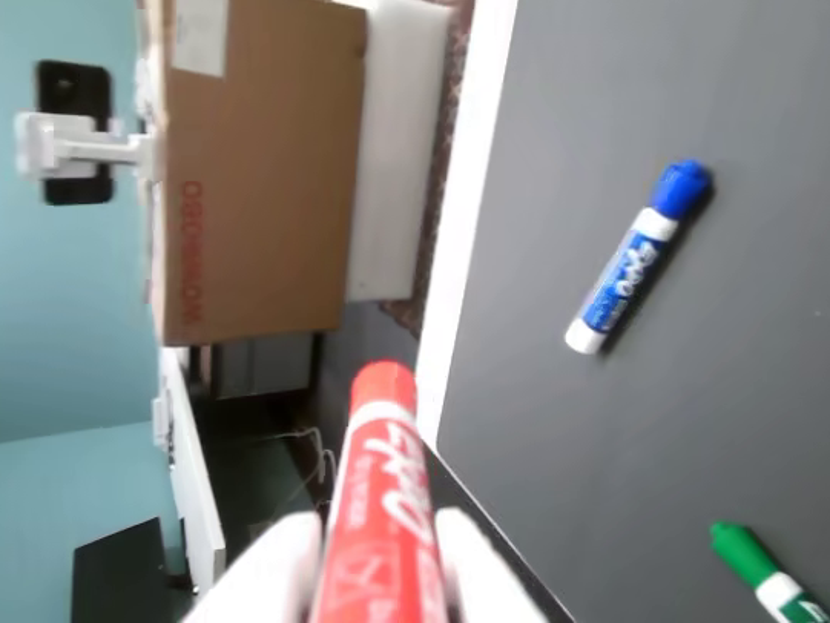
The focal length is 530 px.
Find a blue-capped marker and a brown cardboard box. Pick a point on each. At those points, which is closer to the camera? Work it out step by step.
Blue-capped marker: at (637, 258), depth ≈ 28.3 cm
Brown cardboard box: at (249, 155), depth ≈ 63.8 cm
Compare the depths: 28.3 < 63.8
Closer to the camera: blue-capped marker
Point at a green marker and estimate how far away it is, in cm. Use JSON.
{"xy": [758, 573], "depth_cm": 23.2}
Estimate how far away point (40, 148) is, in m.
0.529
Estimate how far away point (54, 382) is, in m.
2.890
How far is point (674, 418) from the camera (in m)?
0.286
